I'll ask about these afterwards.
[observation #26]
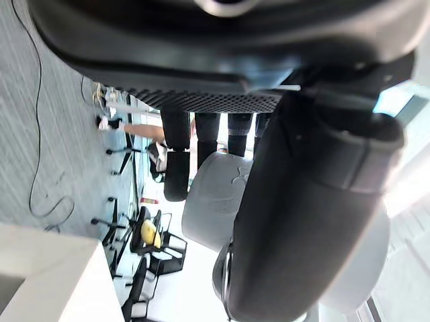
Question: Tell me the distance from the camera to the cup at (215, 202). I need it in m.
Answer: About 0.124 m

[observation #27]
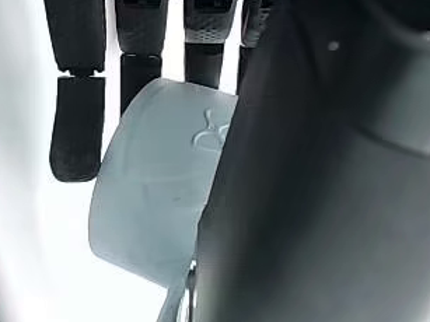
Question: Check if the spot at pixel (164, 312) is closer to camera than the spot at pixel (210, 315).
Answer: No

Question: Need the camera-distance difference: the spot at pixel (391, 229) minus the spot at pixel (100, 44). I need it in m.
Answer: About -0.074 m

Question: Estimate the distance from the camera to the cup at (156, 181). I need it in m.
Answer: About 0.120 m

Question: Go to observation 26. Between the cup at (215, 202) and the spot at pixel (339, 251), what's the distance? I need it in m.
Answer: About 0.080 m

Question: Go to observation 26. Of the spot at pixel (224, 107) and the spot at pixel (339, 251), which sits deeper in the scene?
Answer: The spot at pixel (224, 107)

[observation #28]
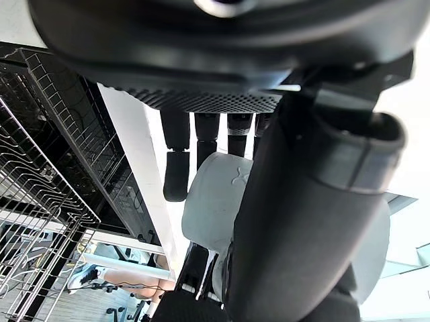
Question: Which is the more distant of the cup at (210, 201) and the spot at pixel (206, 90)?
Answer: The cup at (210, 201)

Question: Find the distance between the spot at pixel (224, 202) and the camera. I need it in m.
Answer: About 0.119 m

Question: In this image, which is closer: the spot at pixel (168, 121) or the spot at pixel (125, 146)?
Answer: The spot at pixel (168, 121)

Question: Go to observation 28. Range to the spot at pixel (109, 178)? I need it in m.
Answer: About 0.380 m

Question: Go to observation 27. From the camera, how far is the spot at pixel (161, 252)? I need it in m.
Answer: About 0.120 m

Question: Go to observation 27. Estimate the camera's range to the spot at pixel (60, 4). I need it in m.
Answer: About 0.108 m

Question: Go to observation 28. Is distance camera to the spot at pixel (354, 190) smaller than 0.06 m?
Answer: Yes

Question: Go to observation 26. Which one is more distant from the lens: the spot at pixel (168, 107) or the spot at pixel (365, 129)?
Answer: The spot at pixel (168, 107)

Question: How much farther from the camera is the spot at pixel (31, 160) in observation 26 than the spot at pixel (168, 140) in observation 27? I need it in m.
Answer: 1.039 m

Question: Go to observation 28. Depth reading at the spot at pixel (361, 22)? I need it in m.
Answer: About 0.036 m

